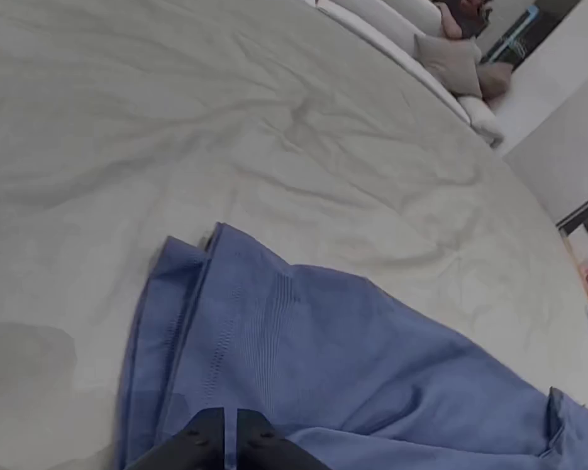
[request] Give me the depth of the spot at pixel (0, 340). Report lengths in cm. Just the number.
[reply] 11.6
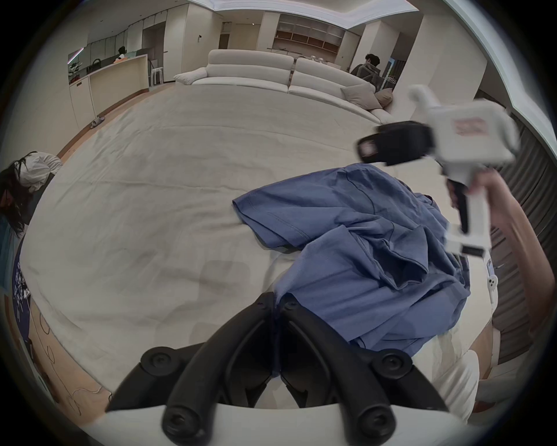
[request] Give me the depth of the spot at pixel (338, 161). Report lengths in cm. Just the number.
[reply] 33.2
